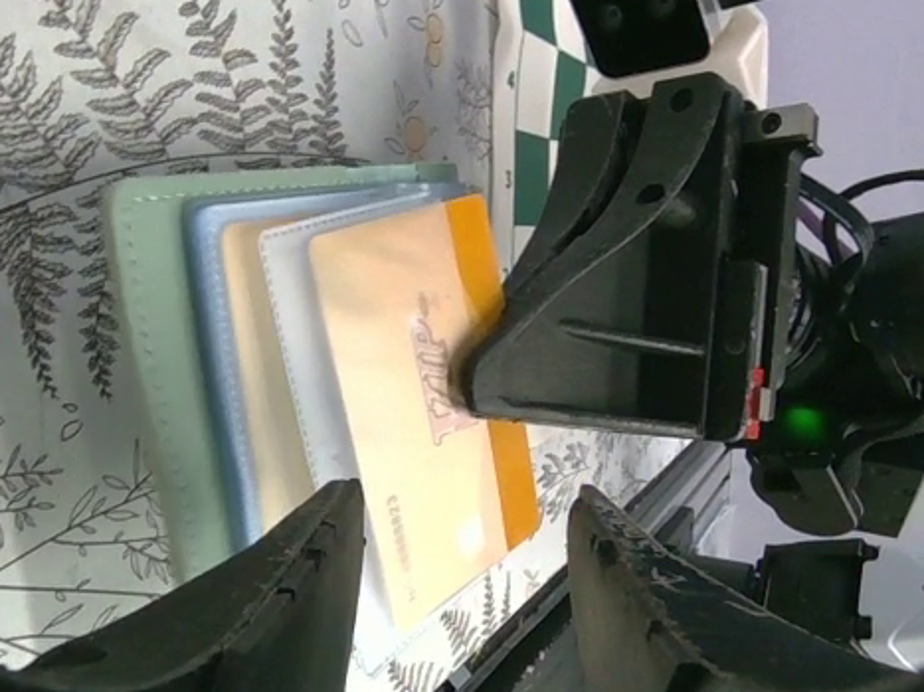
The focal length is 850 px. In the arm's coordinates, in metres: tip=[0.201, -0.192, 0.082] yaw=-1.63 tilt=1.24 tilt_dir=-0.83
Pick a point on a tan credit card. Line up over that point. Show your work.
Tan credit card: pixel (408, 265)
Going straight down, the gripper lands at: (150, 458)
Gap right in the image ≈ 0.027 m
Gap up in the image ≈ 0.041 m
Image right, in the arm's axes = (cos(yaw), sin(yaw)) = (cos(-1.63), sin(-1.63)) = (-0.059, -0.998)
Image up, in the arm's axes = (-sin(yaw), cos(yaw)) = (0.998, -0.059)
Move = gap right × image right + gap up × image up = 0.027 × (-0.059, -0.998) + 0.041 × (0.998, -0.059) = (0.039, -0.029) m
Goal = tip + move = (0.201, -0.192) + (0.039, -0.029) = (0.240, -0.221) m
Distance to move = √(0.039² + (-0.029)²) = 0.049 m
Lined up before moving (within 0.02 m)? 0.049 ≥ 0.02, so no
